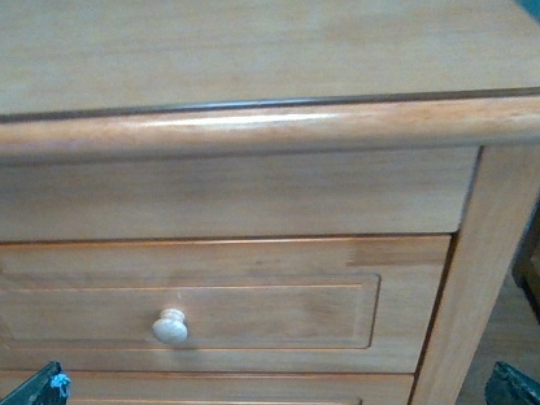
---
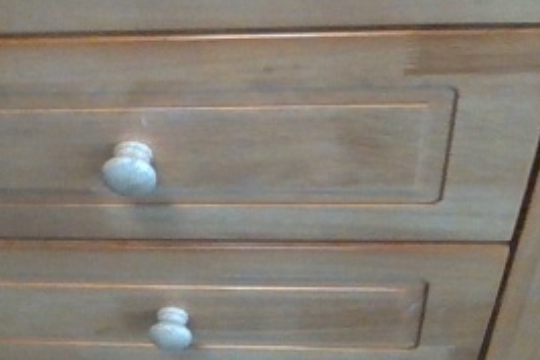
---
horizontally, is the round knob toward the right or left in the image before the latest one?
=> Left.
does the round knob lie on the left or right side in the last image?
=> Left.
